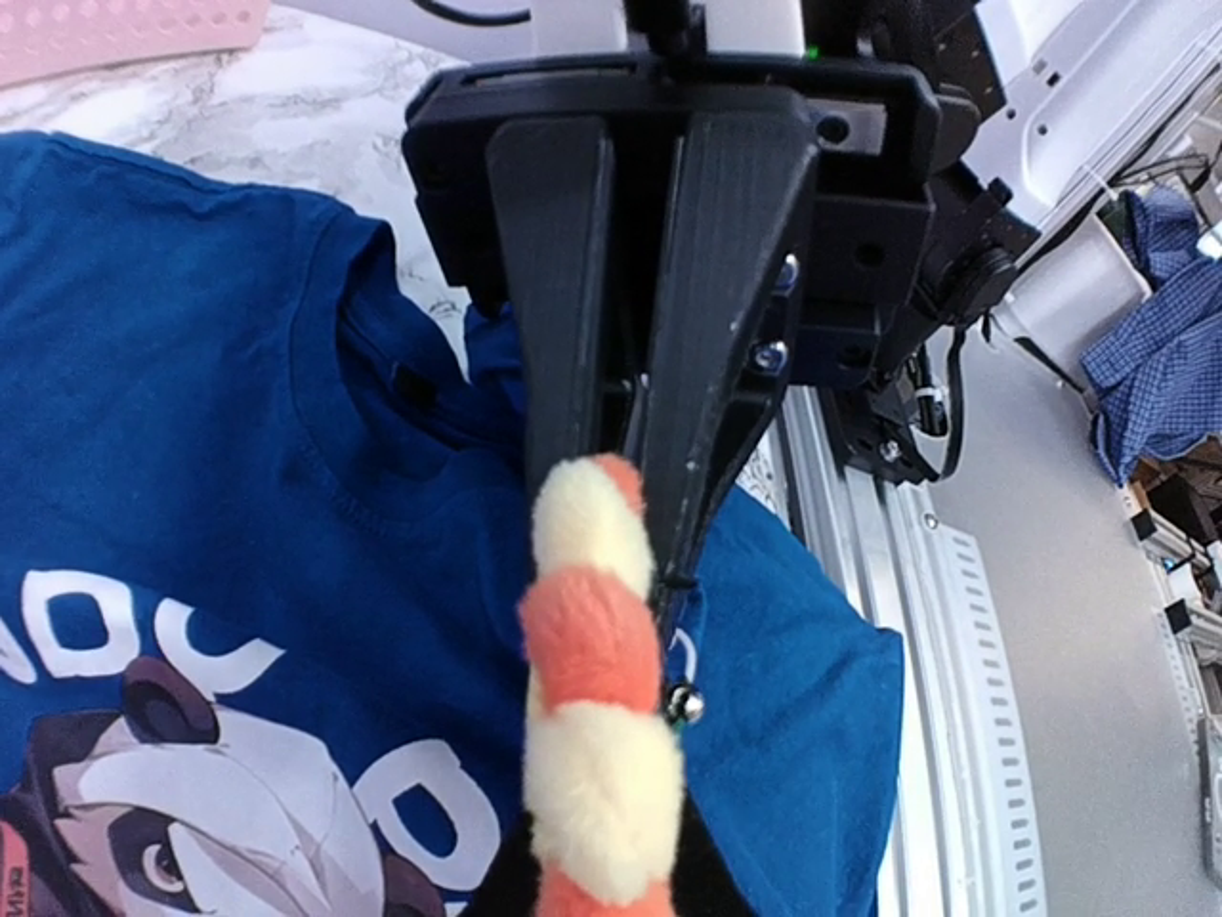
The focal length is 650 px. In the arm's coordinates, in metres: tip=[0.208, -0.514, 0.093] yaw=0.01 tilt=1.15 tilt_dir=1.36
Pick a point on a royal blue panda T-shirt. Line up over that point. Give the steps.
Royal blue panda T-shirt: pixel (264, 553)
Where the gripper would land: (471, 821)
Error right in the picture: about -0.066 m
Error up in the picture: about 0.058 m
Picture right, in the arm's axes = (cos(yaw), sin(yaw)) = (cos(0.01), sin(0.01)) = (1.000, 0.010)
Picture up, in the arm's axes = (-sin(yaw), cos(yaw)) = (-0.010, 1.000)
Move = error right * picture right + error up * picture up = -0.066 * (1.000, 0.010) + 0.058 * (-0.010, 1.000) = (-0.067, 0.057) m
New position = tip + move = (0.208, -0.514) + (-0.067, 0.057) = (0.141, -0.457) m
Distance to move = sqrt((-0.067)^2 + 0.057^2) = 0.088 m
Lined up to begin with (within 0.02 m)? 0.088 >= 0.02, so no
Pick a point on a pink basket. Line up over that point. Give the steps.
Pink basket: pixel (180, 27)
Where the gripper would land: (471, 821)
Error right in the picture: about -0.228 m
Error up in the picture: about 0.312 m
Picture right, in the arm's axes = (cos(yaw), sin(yaw)) = (cos(0.01), sin(0.01)) = (1.000, 0.010)
Picture up, in the arm's axes = (-sin(yaw), cos(yaw)) = (-0.010, 1.000)
Move = error right * picture right + error up * picture up = -0.228 * (1.000, 0.010) + 0.312 * (-0.010, 1.000) = (-0.231, 0.310) m
New position = tip + move = (0.208, -0.514) + (-0.231, 0.310) = (-0.023, -0.204) m
Distance to move = sqrt((-0.231)^2 + 0.310^2) = 0.387 m
Lined up to begin with (within 0.02 m)? 0.387 >= 0.02, so no
